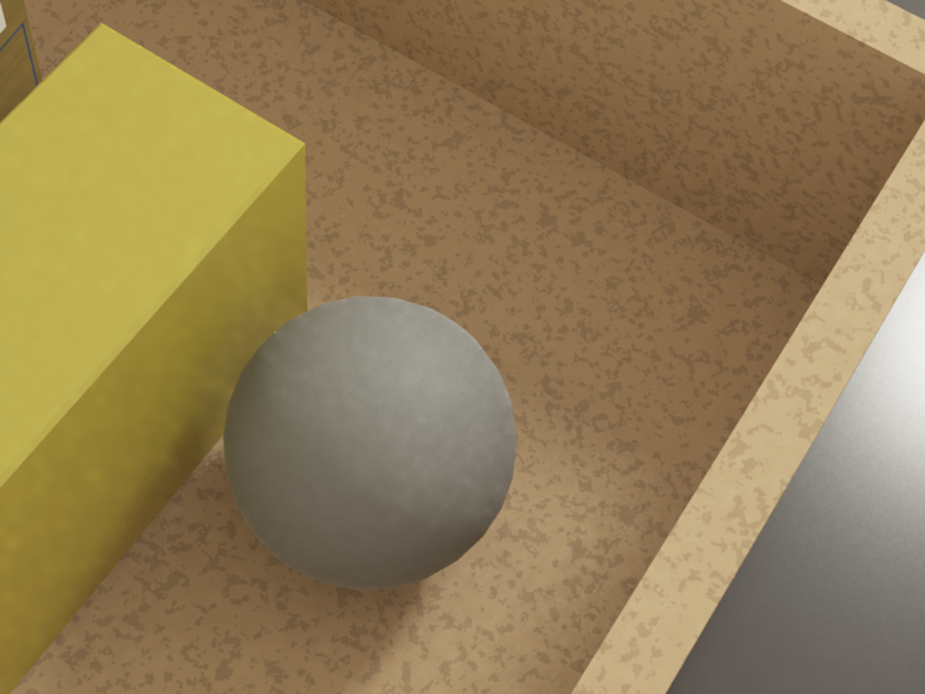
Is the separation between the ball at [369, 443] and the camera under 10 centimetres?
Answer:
no
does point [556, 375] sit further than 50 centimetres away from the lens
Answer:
no
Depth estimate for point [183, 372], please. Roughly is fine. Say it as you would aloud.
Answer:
thirty centimetres
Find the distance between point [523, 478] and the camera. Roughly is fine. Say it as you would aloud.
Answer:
thirty-four centimetres
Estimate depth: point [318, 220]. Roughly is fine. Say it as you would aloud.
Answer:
thirty-six centimetres
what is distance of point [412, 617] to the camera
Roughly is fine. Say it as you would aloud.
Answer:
thirty-two centimetres
